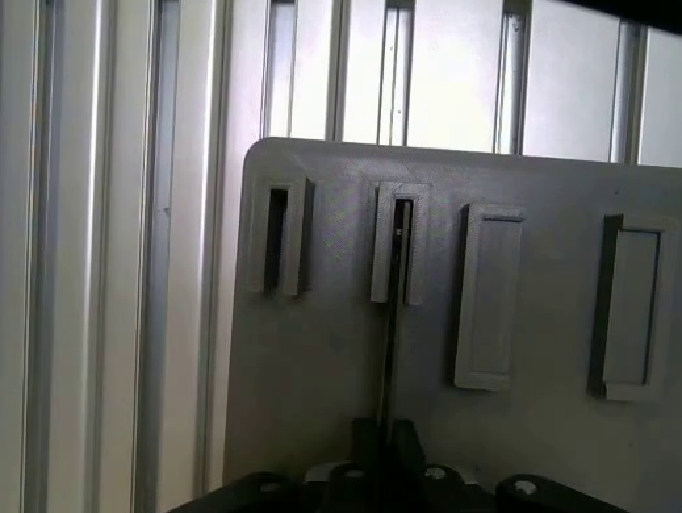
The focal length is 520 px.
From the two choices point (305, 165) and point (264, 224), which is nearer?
point (264, 224)

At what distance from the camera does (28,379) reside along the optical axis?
0.18 m

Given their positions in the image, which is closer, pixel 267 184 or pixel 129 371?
pixel 267 184

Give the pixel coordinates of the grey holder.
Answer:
(319,403)

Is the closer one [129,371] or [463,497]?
[463,497]

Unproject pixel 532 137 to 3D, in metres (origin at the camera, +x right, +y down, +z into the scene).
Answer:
(0.065, -0.040, 0.176)

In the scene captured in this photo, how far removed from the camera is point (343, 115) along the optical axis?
0.18 meters

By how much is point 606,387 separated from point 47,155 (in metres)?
0.20

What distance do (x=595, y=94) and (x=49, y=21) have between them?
192 millimetres

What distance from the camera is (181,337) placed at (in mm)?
180

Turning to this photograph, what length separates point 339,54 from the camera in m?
0.18

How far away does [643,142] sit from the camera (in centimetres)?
17.5

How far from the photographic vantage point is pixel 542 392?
0.17 metres

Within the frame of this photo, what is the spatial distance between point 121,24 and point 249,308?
10.8 centimetres

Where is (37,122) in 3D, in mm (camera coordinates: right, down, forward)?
(-107, -47, 183)

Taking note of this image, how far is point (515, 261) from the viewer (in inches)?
6.31

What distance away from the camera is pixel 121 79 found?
0.18 m
